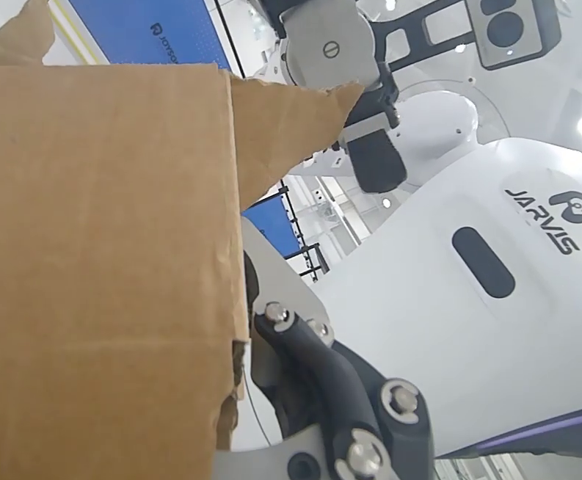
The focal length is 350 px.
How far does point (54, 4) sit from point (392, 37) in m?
3.11

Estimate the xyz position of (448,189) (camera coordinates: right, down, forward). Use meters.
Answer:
(0.151, -0.049, 0.363)

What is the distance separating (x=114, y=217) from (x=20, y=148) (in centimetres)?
3.1

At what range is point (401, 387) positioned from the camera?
8.1 centimetres

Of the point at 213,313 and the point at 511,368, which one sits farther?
the point at 511,368

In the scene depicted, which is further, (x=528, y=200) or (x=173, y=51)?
(x=173, y=51)

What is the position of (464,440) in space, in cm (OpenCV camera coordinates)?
(15.0, 17.3, 32.9)

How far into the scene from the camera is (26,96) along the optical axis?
0.08 m

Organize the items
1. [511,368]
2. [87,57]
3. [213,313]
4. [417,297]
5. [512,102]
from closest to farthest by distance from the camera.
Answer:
1. [213,313]
2. [511,368]
3. [417,297]
4. [87,57]
5. [512,102]

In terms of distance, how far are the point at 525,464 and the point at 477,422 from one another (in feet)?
19.19

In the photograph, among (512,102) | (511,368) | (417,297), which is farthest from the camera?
(512,102)

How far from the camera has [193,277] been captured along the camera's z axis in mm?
61

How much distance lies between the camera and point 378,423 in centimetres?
7.5

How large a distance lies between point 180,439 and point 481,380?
0.31 metres

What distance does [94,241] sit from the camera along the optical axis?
60mm

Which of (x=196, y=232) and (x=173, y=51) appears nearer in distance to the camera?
(x=196, y=232)

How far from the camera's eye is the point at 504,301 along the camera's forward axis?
303 mm

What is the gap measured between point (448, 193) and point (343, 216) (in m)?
4.93

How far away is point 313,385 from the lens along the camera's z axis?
0.249 ft

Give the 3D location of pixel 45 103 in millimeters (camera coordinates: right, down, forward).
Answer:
(-60, -34, 76)

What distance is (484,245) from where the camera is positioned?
0.32 meters

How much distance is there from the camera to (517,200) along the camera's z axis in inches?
12.39

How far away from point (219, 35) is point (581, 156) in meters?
3.25
